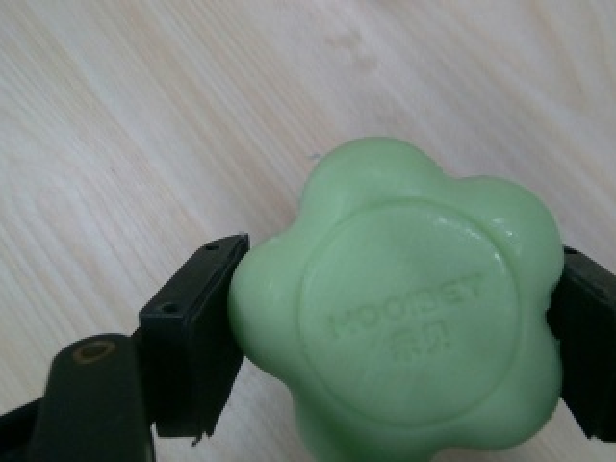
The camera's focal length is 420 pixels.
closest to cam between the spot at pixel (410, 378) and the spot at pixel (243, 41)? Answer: the spot at pixel (410, 378)
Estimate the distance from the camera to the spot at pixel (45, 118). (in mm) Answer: around 153 millimetres
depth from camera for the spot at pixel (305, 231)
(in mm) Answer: around 71 millimetres
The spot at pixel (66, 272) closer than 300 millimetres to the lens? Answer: yes
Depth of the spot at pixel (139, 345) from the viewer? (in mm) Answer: around 69 millimetres
